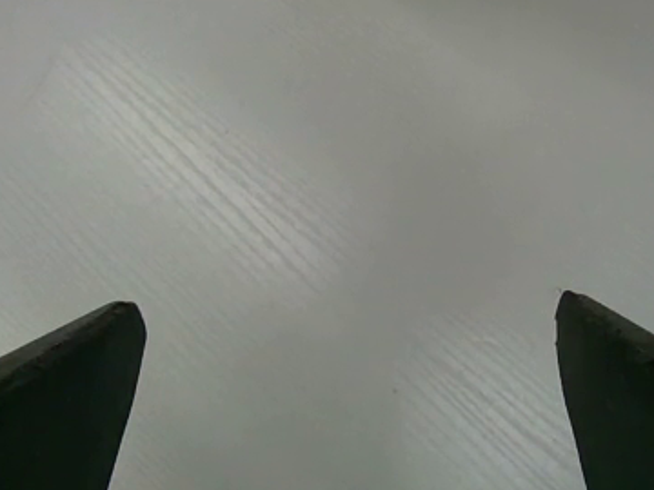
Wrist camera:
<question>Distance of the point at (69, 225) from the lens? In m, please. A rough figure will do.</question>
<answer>Approx. 0.35 metres.</answer>
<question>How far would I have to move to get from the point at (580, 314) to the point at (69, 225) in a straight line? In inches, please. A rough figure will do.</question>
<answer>Approx. 11 inches.</answer>
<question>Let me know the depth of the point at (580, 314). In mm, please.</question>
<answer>Approx. 129 millimetres.</answer>
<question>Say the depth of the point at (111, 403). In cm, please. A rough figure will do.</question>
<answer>Approx. 13 centimetres.</answer>
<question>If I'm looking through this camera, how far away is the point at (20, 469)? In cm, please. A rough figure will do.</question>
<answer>Approx. 10 centimetres.</answer>
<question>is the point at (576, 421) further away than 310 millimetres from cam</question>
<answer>No.</answer>
